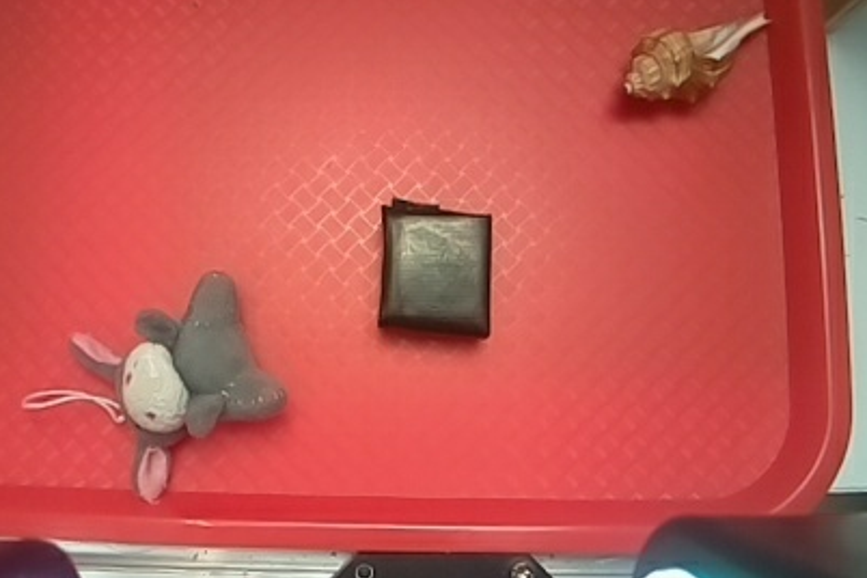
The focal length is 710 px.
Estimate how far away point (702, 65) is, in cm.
28.0
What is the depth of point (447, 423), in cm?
28.8
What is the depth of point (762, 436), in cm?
28.4
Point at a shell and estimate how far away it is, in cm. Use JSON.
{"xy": [676, 63], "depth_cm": 27.4}
